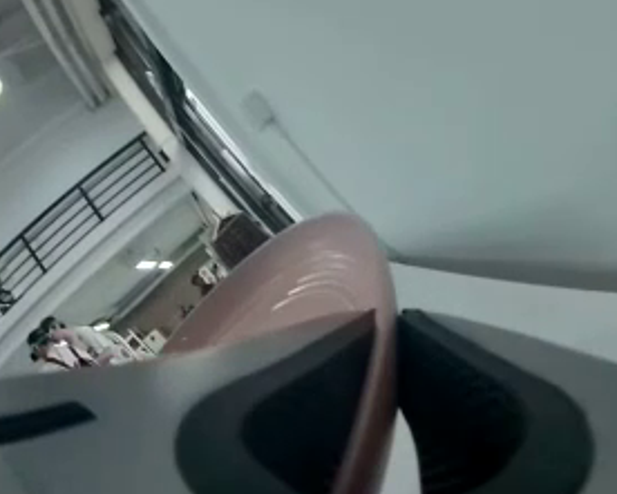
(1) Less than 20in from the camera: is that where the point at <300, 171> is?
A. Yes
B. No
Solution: B. No
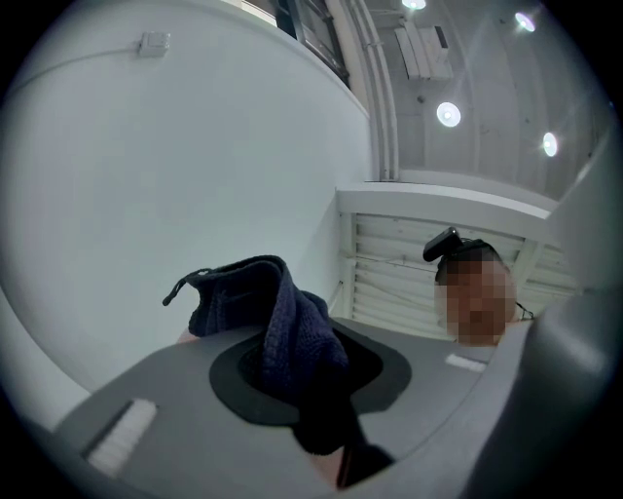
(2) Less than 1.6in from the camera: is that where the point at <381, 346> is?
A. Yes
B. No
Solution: B. No
